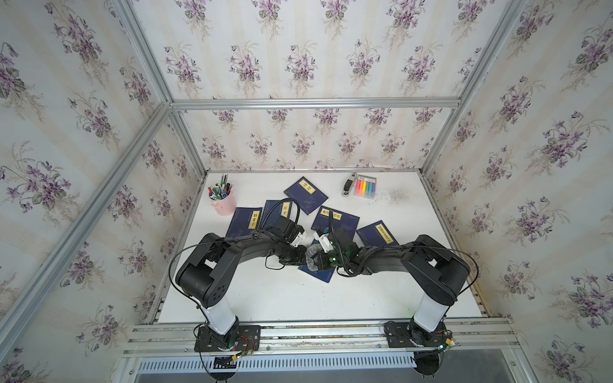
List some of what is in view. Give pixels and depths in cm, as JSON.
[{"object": "clear box of highlighters", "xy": [365, 186], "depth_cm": 115.8}, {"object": "grey black stapler", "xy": [348, 187], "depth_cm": 111.3}]
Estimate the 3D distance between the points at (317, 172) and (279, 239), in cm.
63.1
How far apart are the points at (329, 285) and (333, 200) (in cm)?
39.8
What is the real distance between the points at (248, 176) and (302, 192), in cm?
34.8
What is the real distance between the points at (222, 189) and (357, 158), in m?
0.70
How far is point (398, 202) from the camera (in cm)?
111.4
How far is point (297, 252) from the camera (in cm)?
82.8
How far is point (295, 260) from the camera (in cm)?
81.1
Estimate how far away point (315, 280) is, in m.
0.87
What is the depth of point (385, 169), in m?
1.29
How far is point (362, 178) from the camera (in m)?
1.19
